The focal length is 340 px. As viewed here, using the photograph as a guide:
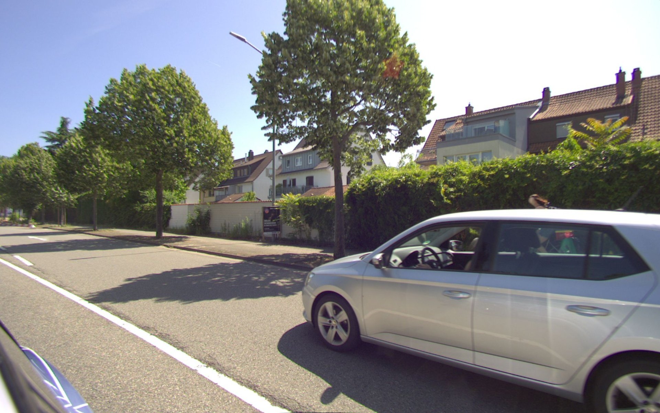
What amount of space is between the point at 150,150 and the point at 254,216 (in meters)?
6.10

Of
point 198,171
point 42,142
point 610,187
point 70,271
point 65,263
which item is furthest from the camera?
point 42,142

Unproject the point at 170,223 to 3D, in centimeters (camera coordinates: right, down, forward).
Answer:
(-1132, 131, 2517)

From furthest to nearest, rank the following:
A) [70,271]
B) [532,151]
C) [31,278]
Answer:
[532,151] > [70,271] > [31,278]

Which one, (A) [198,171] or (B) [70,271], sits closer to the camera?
(B) [70,271]

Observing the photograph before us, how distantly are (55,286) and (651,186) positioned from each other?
41.7 ft

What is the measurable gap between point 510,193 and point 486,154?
16773 millimetres

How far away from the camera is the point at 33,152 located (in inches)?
2005

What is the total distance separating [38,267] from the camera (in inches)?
422

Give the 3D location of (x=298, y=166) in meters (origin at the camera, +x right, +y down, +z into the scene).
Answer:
(-3.10, -4.49, 40.84)

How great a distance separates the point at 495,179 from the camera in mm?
8887

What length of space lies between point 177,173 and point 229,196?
3906 cm

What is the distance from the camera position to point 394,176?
13.2m

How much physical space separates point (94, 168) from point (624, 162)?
94.9 ft

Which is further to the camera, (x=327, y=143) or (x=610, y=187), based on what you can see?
(x=327, y=143)

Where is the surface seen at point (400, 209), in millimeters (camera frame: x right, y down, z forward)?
(2448, 134, 11030)

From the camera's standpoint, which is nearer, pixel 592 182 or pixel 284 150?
pixel 592 182

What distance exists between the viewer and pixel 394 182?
12162mm

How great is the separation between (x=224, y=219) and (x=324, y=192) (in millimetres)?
18792

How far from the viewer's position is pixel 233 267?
1059 centimetres

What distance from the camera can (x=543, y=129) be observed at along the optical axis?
27147mm

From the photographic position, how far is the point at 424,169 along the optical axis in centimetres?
3176

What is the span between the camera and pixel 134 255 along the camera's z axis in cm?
1406
